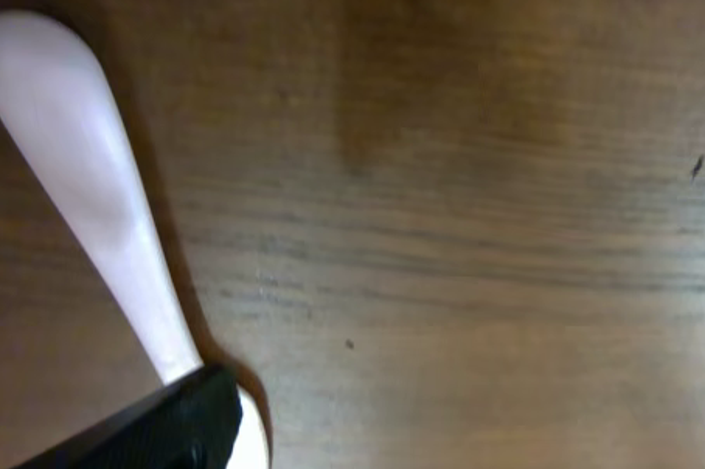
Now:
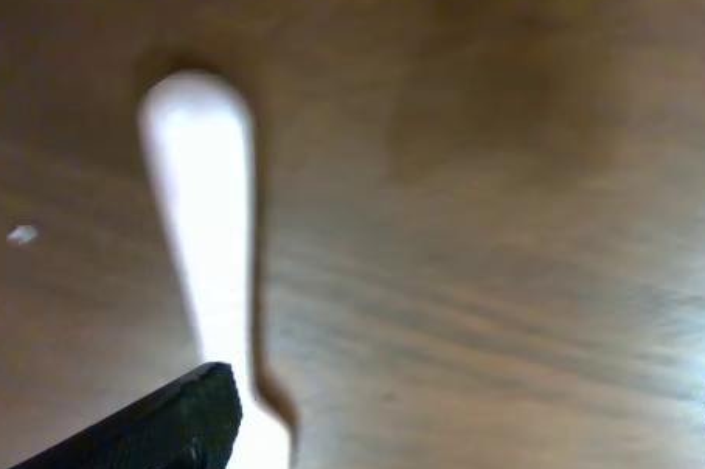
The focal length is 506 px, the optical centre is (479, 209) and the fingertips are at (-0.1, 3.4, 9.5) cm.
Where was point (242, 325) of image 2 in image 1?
[169, 299]
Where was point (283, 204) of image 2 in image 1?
[172, 153]
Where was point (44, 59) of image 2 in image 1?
out of view
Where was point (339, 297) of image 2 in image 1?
[267, 244]
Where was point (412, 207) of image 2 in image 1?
[315, 129]
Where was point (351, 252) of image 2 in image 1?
[266, 191]
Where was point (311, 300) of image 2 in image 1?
[238, 253]
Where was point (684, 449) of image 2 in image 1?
[666, 343]
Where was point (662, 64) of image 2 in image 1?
out of view
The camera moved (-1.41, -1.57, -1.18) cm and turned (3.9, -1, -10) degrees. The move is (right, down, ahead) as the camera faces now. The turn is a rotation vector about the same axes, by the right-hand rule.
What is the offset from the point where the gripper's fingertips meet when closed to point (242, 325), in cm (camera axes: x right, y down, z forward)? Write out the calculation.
Same point in image 1: (169, 299)
Lens distortion: small
Without the rotation = (169, 299) rotated by (-3.9, 1, 10) degrees = (164, 279)
Disparity in x = 164 - 242 = -78 px
Pixels from centre = 164 - 479 = -315 px
Depth = (focal length × move right - pixels from centre × move ahead) / disparity = (506 × (-1.41) - (-315) × (-1.18)) / (-78) = (-713.46 - 371.7) / (-78) = -1085.16 / (-78) = 13.9 cm
Right of the camera = (x - centre x) × depth / focal length = (242 - 479) × 13.9 / 506 = -6.5 cm
Down from the camera = (y - centre y) × depth / focal length = (325 - 209) × 13.9 / 506 = 3.2 cm
From the fingertips = (right, down, depth) - fingertips = (-6.5, 3.2, 13.9) - (-0.1, 3.4, 9.5) = (-6.4, -0.2, 4.4) cm
Between the fingers? no
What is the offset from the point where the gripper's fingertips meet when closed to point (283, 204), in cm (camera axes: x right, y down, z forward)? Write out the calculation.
Same point in image 1: (172, 153)
Lens distortion: small
Without the rotation = (172, 153) rotated by (-3.9, 1, 10) degrees = (198, 137)
Disparity in x = 198 - 283 = -85 px
Pixels from centre = 198 - 479 = -281 px
Depth = (focal length × move right - pixels from centre × move ahead) / disparity = (506 × (-1.41) - (-281) × (-1.18)) / (-85) = (-713.46 - 331.58) / (-85) = -1045.04 / (-85) = 12.3 cm
Right of the camera = (x - centre x) × depth / focal length = (283 - 479) × 12.3 / 506 = -4.8 cm
Down from the camera = (y - centre y) × depth / focal length = (204 - 209) × 12.3 / 506 = -0.1 cm
From the fingertips = (right, down, depth) - fingertips = (-4.8, -0.1, 12.3) - (-0.1, 3.4, 9.5) = (-4.7, -3.5, 2.8) cm
Between the fingers? no
